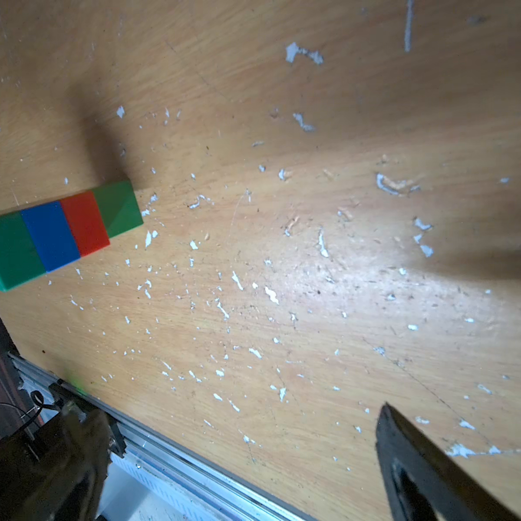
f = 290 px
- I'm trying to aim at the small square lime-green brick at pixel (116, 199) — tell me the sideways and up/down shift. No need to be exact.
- 8cm to the left, then 3cm up
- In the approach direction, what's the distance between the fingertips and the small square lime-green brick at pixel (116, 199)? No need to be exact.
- 12cm
